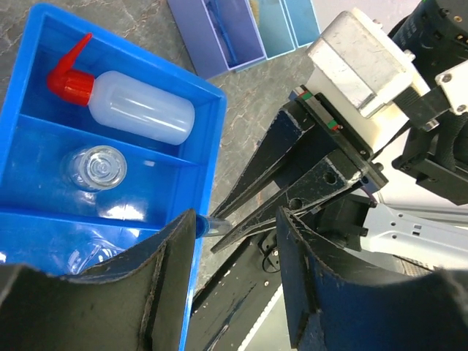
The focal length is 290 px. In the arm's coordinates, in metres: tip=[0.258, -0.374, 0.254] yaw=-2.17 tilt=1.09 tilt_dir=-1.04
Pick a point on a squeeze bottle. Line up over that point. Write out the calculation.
Squeeze bottle: pixel (122, 102)
Spot straight below the gripper: (109, 201)
Error right in the picture ≈ -0.004 m
Error up in the picture ≈ 0.103 m
Picture right, in the arm's axes = (cos(yaw), sin(yaw)) = (cos(-2.17), sin(-2.17)) = (-0.564, -0.826)
Picture up, in the arm's axes = (-sin(yaw), cos(yaw)) = (0.826, -0.564)
Move = error right × picture right + error up × picture up = -0.004 × (-0.564, -0.826) + 0.103 × (0.826, -0.564) = (0.087, -0.055) m
New position = tip + move = (0.258, -0.374) + (0.087, -0.055) = (0.345, -0.429) m
Distance to move = √(0.087² + (-0.055)²) = 0.103 m
Lined up to begin with (within 0.02 m)? 0.103 ≥ 0.02, so no
